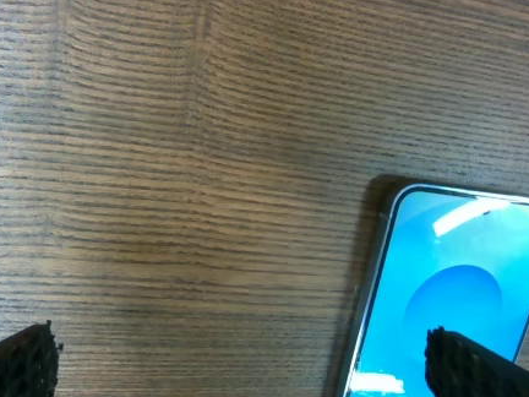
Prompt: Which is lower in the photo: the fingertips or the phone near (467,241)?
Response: the fingertips

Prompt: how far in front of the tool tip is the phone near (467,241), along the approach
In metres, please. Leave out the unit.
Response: 0.048

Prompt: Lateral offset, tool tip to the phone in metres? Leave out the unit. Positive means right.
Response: 0.076

